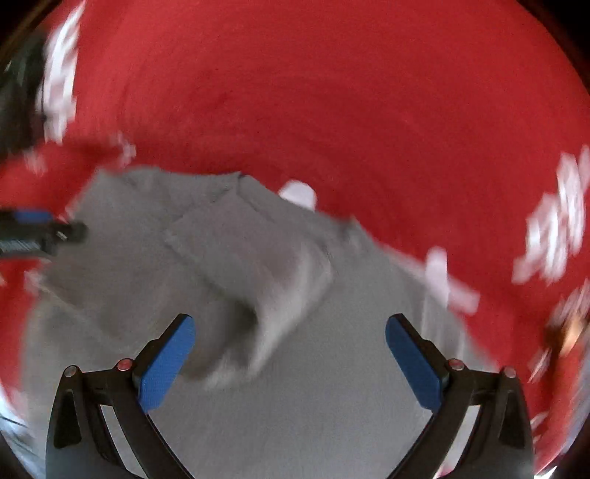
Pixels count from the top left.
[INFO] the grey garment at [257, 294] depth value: 187 mm
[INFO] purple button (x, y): Not in frame
